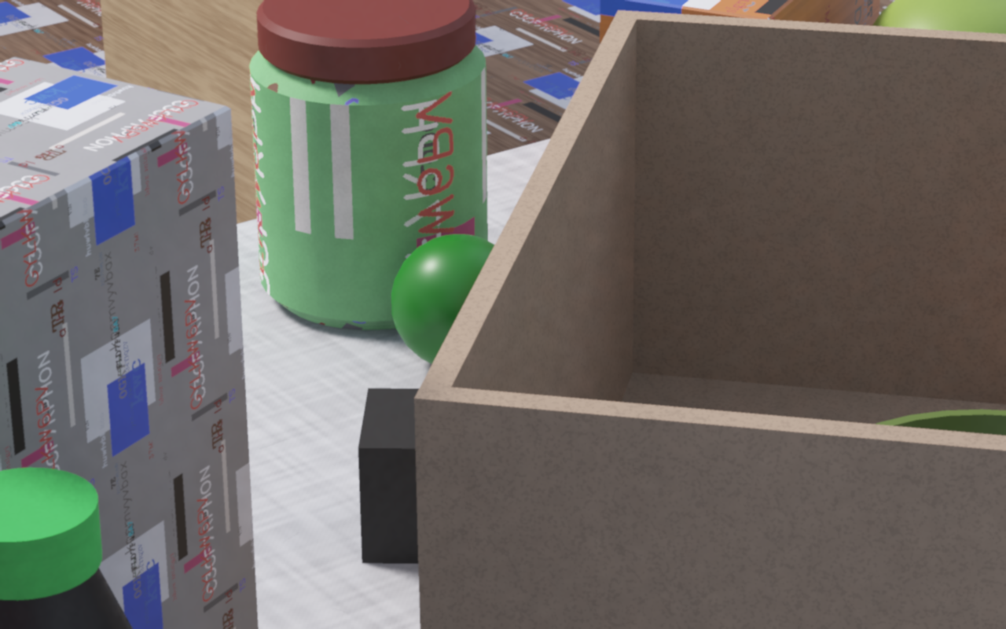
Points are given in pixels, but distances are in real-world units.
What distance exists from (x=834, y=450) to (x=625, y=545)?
0.05m

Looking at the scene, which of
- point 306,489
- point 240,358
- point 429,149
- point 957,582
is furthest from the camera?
point 429,149

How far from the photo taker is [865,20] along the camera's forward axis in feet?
3.50

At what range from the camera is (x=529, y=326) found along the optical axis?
2.370 ft

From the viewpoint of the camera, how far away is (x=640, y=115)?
866mm

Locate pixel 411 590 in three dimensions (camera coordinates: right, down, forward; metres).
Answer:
(-0.025, 0.076, 0.790)

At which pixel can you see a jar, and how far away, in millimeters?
[363, 147], 906 millimeters

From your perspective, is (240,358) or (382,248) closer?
(240,358)

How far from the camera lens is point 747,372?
2.935ft

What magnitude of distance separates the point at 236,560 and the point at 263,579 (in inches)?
4.53

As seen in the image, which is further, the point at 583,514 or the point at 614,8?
the point at 614,8

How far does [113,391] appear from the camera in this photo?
0.63 metres

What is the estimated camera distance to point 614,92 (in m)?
0.82

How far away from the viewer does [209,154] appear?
2.088 feet

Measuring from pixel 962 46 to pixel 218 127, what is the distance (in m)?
0.28

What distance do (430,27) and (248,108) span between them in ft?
5.79

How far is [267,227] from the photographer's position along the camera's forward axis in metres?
0.94

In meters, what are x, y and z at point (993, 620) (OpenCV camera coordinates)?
(0.106, 0.066, 0.624)
